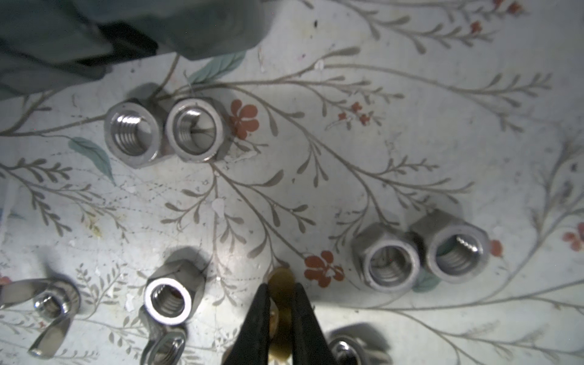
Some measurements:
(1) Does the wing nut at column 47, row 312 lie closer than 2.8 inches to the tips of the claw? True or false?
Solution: false
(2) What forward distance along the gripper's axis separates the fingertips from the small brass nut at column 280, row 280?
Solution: 0.2 inches
